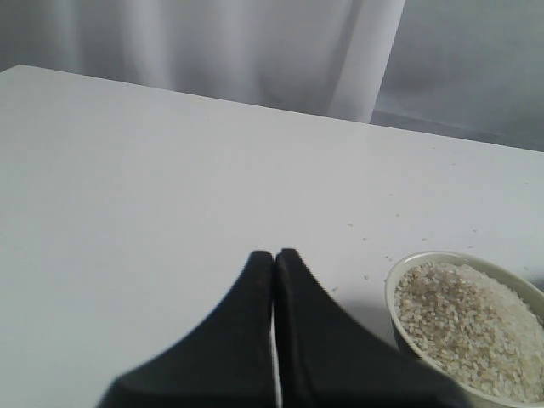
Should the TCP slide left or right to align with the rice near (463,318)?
right
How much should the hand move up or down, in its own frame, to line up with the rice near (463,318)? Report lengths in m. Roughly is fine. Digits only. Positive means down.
0.11
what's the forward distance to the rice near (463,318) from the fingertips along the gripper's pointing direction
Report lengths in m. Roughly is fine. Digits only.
0.13
